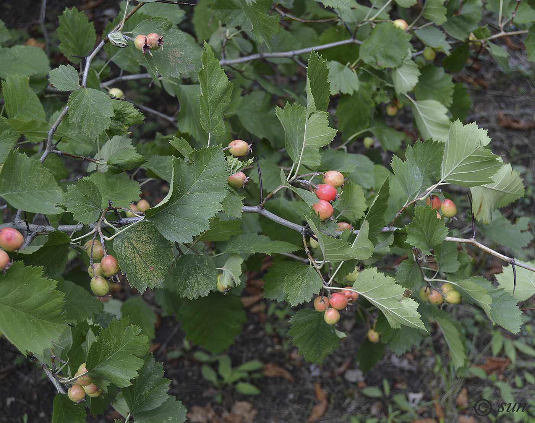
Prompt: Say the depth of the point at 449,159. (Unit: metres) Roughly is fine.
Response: 0.39 metres

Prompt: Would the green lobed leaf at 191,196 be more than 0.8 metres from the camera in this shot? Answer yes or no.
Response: No

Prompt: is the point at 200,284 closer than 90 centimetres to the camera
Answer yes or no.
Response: Yes

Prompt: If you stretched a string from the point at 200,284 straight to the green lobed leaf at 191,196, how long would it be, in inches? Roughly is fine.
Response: 3 inches

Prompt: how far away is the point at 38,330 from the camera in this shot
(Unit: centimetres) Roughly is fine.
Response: 33 centimetres

